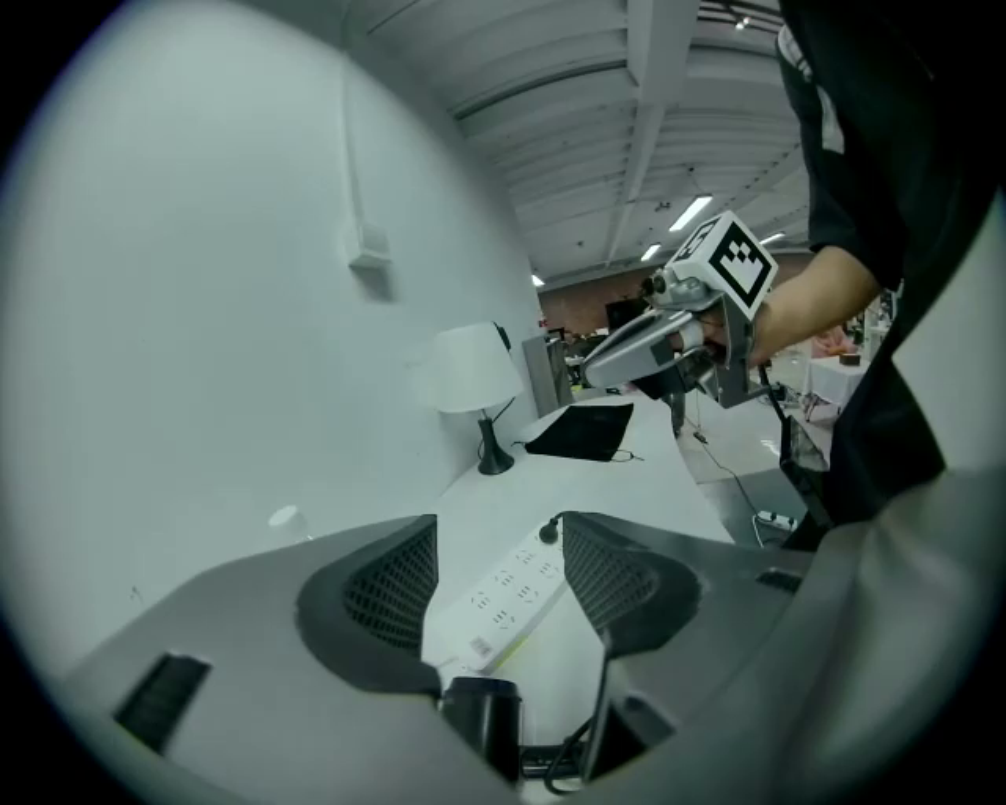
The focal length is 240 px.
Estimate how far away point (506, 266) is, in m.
1.309
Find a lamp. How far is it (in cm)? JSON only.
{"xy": [477, 376], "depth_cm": 46.9}
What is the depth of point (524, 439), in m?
0.733
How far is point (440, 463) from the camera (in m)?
0.555
